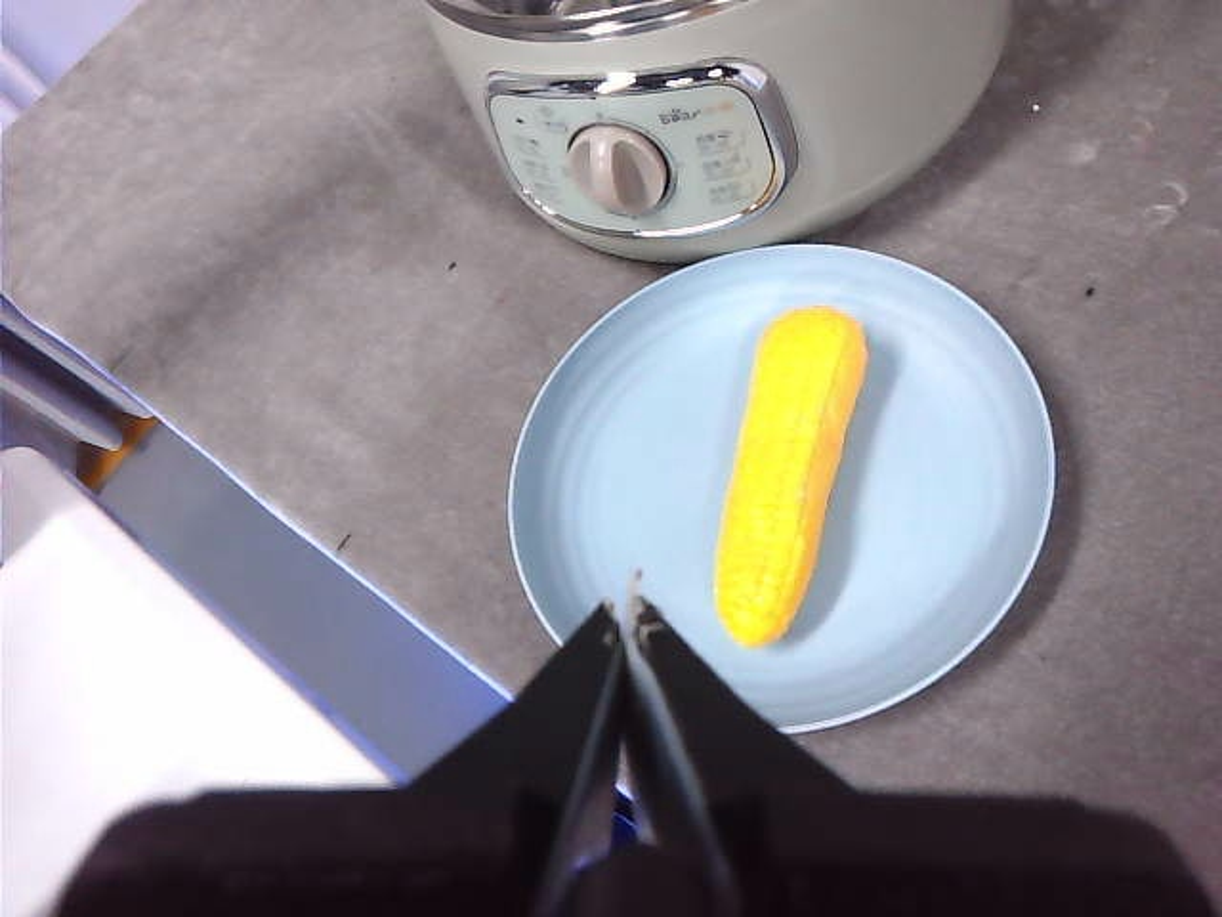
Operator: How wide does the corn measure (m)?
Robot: 0.035 m
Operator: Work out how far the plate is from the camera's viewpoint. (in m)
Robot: 0.309 m from the camera.
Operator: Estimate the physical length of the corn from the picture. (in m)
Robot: About 0.128 m.
